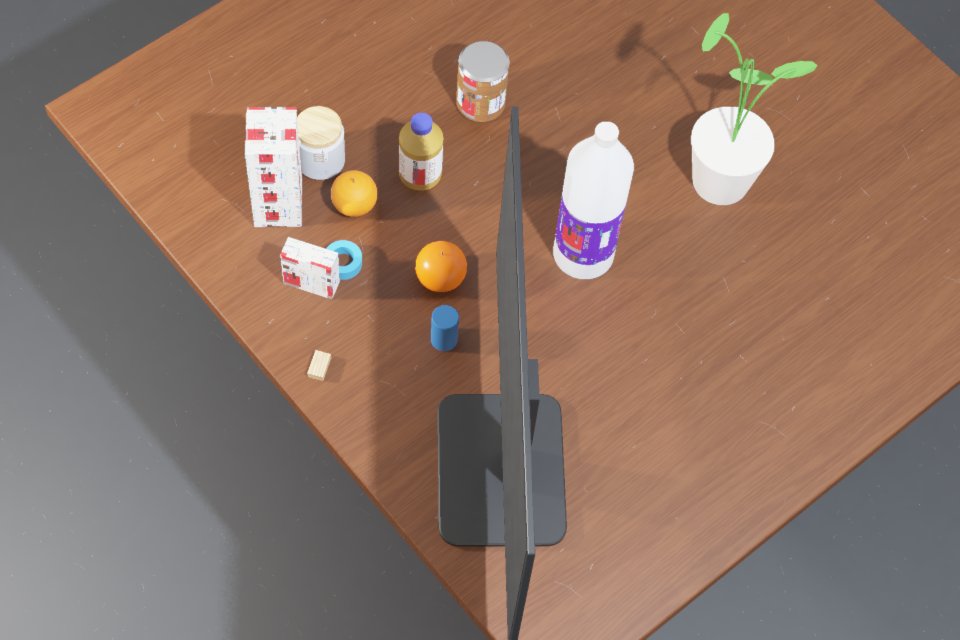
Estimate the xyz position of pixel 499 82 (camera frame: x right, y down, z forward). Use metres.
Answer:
(0.028, -0.345, 2.584)

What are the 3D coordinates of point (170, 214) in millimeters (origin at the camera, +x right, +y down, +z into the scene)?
(-446, -152, 2565)

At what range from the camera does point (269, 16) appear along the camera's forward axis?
8.986 feet

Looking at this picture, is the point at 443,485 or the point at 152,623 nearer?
the point at 443,485

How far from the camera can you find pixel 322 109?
2548mm

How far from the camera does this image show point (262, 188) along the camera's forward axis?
2.471 metres

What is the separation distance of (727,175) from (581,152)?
0.282 meters

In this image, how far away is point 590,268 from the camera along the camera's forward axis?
2.520m

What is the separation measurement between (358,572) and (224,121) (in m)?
0.813

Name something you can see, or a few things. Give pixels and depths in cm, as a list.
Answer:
- jar (321, 142): 252.1 cm

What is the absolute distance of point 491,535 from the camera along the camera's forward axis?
2.346 metres

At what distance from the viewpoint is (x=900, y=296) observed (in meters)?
2.556

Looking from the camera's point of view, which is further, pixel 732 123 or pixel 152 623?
pixel 152 623

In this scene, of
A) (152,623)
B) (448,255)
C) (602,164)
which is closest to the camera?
(602,164)

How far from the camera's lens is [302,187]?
259.7cm

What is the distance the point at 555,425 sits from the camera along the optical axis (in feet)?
7.957

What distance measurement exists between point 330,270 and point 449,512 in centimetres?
37.2

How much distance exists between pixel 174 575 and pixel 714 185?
112.5 centimetres
